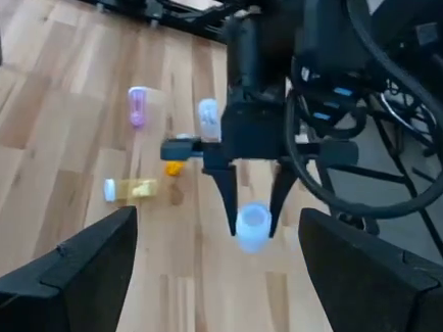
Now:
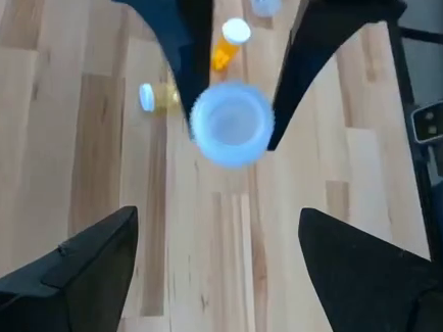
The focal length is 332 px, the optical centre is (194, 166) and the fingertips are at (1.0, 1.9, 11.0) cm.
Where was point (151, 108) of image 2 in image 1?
[112, 199]
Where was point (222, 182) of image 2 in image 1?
[169, 266]
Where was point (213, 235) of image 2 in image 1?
[159, 317]
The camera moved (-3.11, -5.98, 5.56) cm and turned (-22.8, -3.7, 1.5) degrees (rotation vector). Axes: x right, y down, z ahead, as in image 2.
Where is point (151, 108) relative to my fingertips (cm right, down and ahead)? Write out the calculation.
Same point in image 1: (112, 199)
Lens distortion: small
Corrected for the turn = (112, 199) rotated by (22.8, 3.7, -1.5) degrees = (131, 66)
Disparity in y = 66 - 108 = -42 px
Pixels from centre = 66 - 166 = -100 px
Depth = (focal length * move down - pixels from centre * move ahead) / disparity = (332 * (-5.98) - (-100) * 5.56) / (-42) = (-1985.36 - (-556)) / (-42) = -1429.36 / (-42) = 34.0 cm
Right of the camera = (x - centre x) * depth / focal length = (151 - 194) * 34.0 / 332 = -4.4 cm
Down from the camera = (y - centre y) * depth / focal length = (108 - 166) * 34.0 / 332 = -5.9 cm
From the fingertips = (right, down, depth) - fingertips = (-4.4, -5.9, 34.0) - (1.0, 1.9, 11.0) = (-5.4, -7.8, 23.0) cm
Between the fingers? no
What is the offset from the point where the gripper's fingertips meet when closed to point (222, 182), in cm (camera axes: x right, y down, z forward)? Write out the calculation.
Same point in image 1: (169, 266)
Lens distortion: small
Corrected for the turn = (169, 266) rotated by (22.8, 3.7, -1.5) degrees = (192, 131)
Disparity in y = 131 - 182 = -51 px
Pixels from centre = 131 - 166 = -35 px
Depth = (focal length * move down - pixels from centre * move ahead) / disparity = (332 * (-5.98) - (-35) * 5.56) / (-51) = (-1985.36 - (-194.6)) / (-51) = -1790.76 / (-51) = 35.1 cm
Right of the camera = (x - centre x) * depth / focal length = (222 - 194) * 35.1 / 332 = 3.0 cm
Down from the camera = (y - centre y) * depth / focal length = (182 - 166) * 35.1 / 332 = 1.7 cm
From the fingertips = (right, down, depth) - fingertips = (3.0, 1.7, 35.1) - (1.0, 1.9, 11.0) = (2.0, -0.2, 24.1) cm
Between the fingers? no
